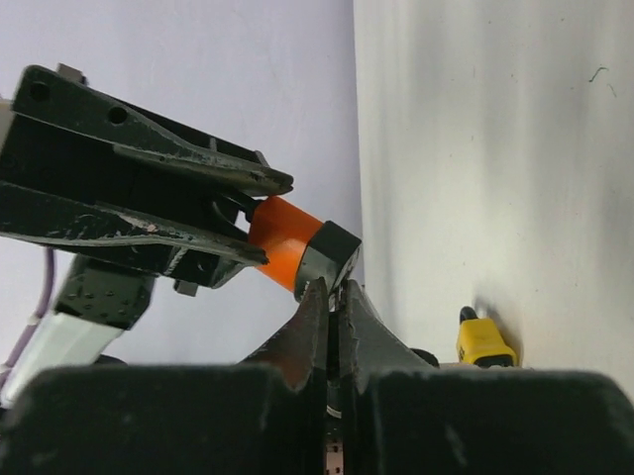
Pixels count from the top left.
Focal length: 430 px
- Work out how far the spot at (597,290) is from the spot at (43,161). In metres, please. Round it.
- The straight-line distance between the spot at (597,290) and the spot at (43,161) is 0.24 metres.
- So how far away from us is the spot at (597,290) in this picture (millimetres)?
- In camera coordinates, the spot at (597,290) has a depth of 179 millimetres.
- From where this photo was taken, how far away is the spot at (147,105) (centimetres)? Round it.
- The camera sees the spot at (147,105) at a depth of 76 centimetres.
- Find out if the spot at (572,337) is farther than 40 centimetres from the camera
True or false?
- false
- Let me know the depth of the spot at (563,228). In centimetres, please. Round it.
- The spot at (563,228) sits 20 centimetres from the camera.
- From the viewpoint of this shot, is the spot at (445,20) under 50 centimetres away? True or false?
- true
